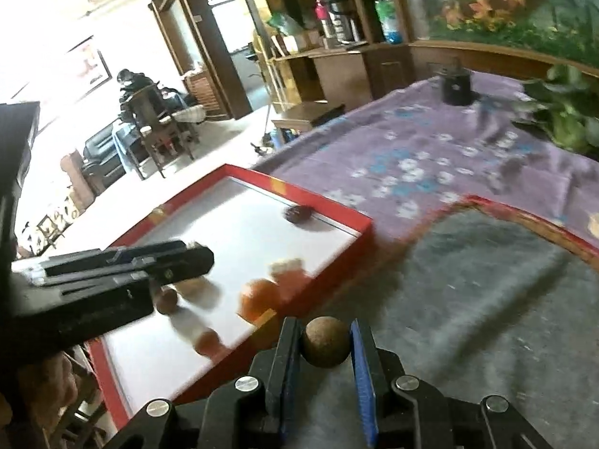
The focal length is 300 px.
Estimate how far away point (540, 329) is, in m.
0.154
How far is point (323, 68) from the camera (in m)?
1.470
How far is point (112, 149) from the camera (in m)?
3.233
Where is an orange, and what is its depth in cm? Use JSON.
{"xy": [261, 298], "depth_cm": 19.5}
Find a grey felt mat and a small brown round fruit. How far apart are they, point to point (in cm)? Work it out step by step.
Grey felt mat: at (485, 296), depth ≈ 18.4 cm
Small brown round fruit: at (325, 341), depth ≈ 10.8 cm
Gap across the image ≈ 11.5 cm
Depth gap = 18.4 − 10.8 = 7.6 cm
Total distance = √(gap across the image² + depth gap²) = √(11.5² + 7.6²) = 13.8 cm
